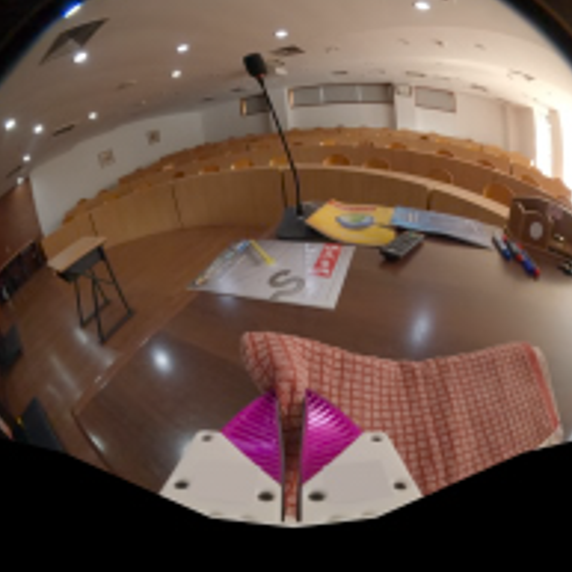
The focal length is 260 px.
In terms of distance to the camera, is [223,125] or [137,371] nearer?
[137,371]

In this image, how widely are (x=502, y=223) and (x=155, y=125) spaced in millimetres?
8197

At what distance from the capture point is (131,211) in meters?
3.652

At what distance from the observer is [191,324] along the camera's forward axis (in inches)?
15.27

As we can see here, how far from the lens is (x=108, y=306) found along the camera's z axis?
219.0 cm

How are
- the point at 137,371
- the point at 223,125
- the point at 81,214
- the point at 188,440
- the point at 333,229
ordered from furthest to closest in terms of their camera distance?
1. the point at 223,125
2. the point at 81,214
3. the point at 333,229
4. the point at 137,371
5. the point at 188,440

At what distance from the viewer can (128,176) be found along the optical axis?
5289 millimetres

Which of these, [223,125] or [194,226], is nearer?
[194,226]

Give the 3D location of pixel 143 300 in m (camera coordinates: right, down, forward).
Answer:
(-1.360, 0.133, 2.213)

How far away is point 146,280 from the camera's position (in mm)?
2549

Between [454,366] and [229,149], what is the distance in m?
6.244

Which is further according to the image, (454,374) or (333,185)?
(333,185)

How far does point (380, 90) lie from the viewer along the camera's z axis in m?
5.164

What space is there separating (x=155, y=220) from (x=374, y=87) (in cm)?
645.4

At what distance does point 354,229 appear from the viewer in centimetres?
60.3

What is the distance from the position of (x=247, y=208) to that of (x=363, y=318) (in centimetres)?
310.4

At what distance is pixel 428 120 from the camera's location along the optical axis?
5.031 m

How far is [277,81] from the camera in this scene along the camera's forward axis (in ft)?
15.640

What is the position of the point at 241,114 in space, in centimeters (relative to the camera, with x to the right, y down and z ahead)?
(-144.9, -546.7, 683.3)

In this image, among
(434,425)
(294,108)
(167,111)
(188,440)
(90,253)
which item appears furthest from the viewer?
(294,108)

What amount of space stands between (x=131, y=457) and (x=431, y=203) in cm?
209.5

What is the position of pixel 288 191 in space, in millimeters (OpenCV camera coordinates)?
(29, -1072, 2800)

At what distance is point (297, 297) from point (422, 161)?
123.85 inches
